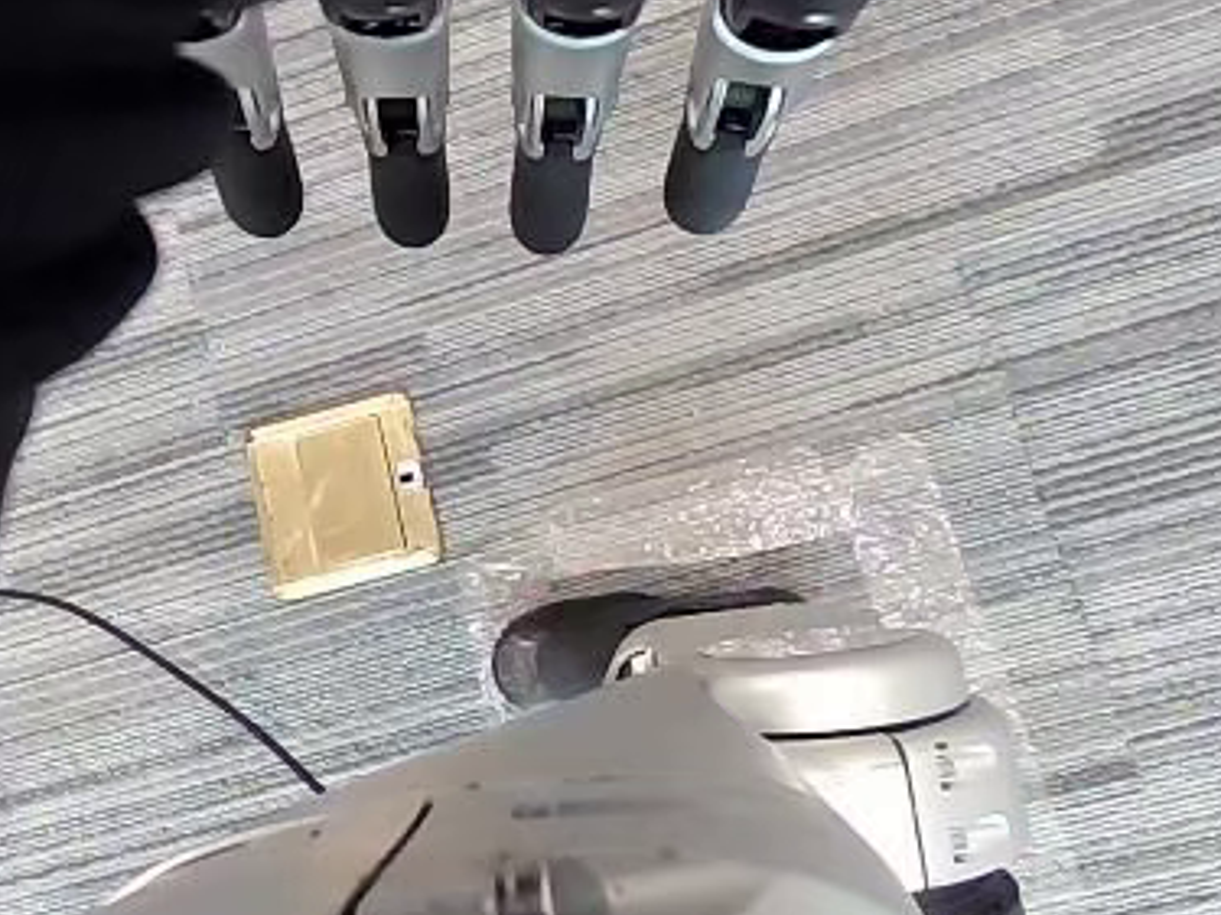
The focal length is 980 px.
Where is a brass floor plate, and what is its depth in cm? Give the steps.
Location: (340, 490)
Edge pixels: (320, 412), (362, 580)
Span in pixels = sqrt((362 - 320)^2 + (580 - 412)^2) = 173 px
Physical span: about 10.9 cm
Distance = focal length * physical span / span in pixels = 980 * 10.9 / 173 = 61.7 cm
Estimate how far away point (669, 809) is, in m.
0.102
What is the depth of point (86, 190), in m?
0.053
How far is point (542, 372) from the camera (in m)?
0.622
